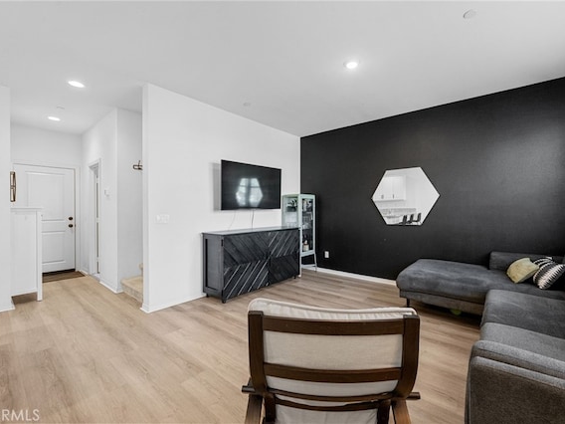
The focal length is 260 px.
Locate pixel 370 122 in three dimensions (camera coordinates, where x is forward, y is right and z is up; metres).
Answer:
(4.46, 1.56, 1.56)

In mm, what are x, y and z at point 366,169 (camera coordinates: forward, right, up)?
(4520, 1506, 752)

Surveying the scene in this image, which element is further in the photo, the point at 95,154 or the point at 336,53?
the point at 95,154

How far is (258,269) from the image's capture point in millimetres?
3911

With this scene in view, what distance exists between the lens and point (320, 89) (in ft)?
10.8

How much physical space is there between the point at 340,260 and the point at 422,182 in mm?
1990

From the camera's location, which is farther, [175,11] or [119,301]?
[119,301]

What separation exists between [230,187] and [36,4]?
8.15 feet

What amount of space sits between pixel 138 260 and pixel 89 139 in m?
2.61

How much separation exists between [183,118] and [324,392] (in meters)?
3.59

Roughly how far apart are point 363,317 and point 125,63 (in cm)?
330

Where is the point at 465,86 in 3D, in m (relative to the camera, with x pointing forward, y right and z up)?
(3.08, 2.26, 1.55)

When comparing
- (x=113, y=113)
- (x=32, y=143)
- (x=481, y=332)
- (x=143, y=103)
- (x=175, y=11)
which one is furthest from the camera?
(x=32, y=143)

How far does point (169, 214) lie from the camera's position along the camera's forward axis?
11.2ft

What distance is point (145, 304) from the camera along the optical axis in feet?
10.6

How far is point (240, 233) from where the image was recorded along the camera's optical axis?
12.0 feet

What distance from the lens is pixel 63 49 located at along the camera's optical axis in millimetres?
2552

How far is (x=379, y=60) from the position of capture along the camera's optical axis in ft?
8.49

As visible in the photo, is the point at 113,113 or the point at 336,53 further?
the point at 113,113

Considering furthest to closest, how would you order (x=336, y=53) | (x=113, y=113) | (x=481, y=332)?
(x=113, y=113) > (x=336, y=53) > (x=481, y=332)

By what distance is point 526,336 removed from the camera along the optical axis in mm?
1536

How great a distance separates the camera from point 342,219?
4844mm

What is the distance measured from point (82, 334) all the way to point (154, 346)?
85 cm
